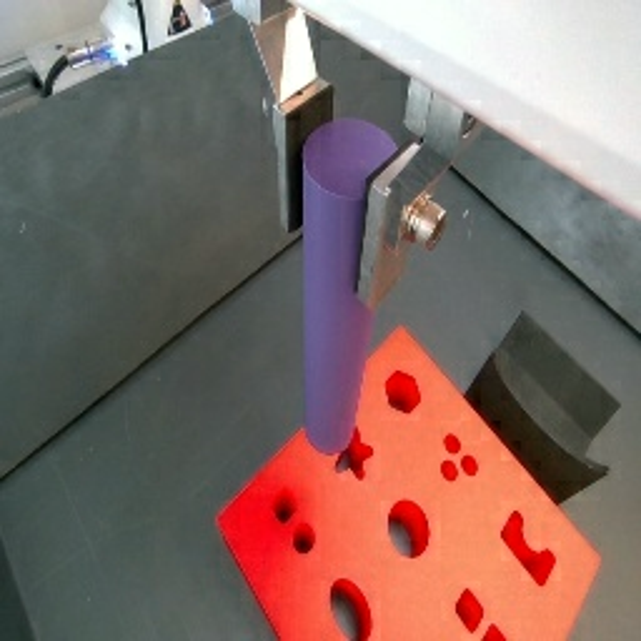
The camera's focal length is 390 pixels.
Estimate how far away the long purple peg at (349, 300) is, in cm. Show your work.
Physical size ≈ 15.3 cm
Endpoints: (349, 118), (349, 441)
Size in pixels = 441 − 118 = 323 px
Depth = focal length × physical size ÷ size in pixels = 390 × 15.3 ÷ 323 = 18.5 cm
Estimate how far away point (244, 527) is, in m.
0.313
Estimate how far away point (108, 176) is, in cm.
37.6
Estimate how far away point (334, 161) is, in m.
0.136
